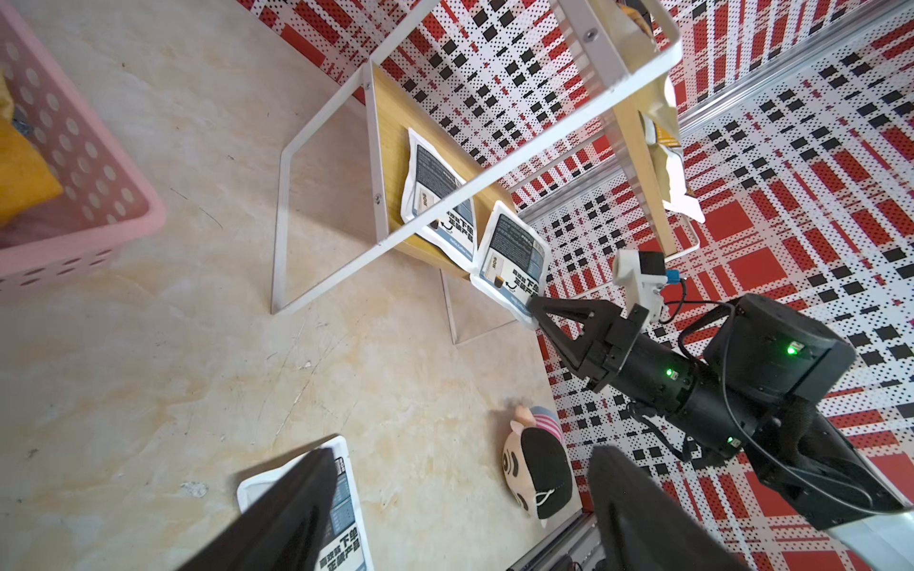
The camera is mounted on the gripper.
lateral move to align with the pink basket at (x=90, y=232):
Left by 19 cm.
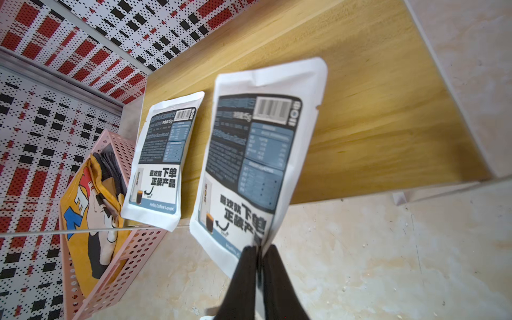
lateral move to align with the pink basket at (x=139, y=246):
Left by 24 cm.
